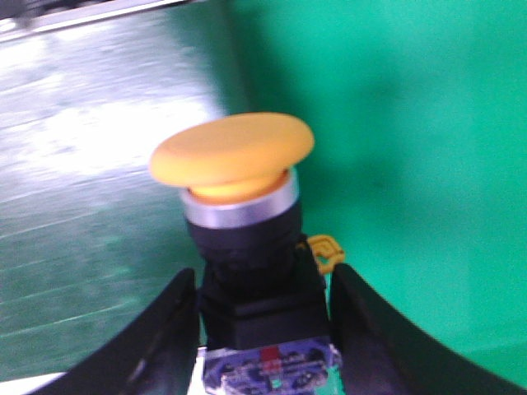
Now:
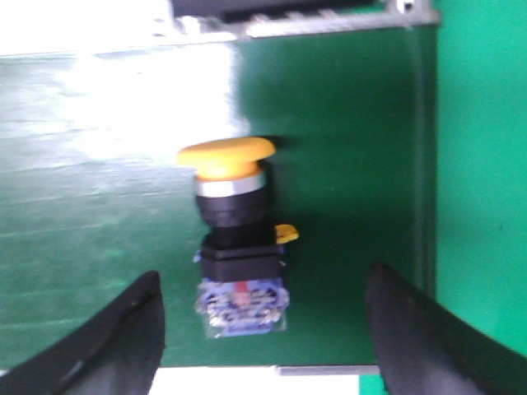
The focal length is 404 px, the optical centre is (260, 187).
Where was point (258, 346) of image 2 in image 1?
hidden
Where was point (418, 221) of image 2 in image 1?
hidden
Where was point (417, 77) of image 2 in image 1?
[226, 44]
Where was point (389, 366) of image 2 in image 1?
on the gripper
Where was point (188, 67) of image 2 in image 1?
out of view
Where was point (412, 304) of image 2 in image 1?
on the gripper
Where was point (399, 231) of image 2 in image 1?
hidden
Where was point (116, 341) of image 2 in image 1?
on the gripper
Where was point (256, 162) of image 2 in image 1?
moved
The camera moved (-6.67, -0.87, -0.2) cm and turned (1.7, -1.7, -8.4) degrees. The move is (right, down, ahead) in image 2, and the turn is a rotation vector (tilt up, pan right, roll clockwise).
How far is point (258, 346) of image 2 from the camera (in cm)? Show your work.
Same point in image 1: hidden, so can't triangulate
Depth ≈ 19.6 cm
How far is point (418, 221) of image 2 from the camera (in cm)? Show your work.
Same point in image 1: hidden, so can't triangulate
Depth ≈ 18.4 cm
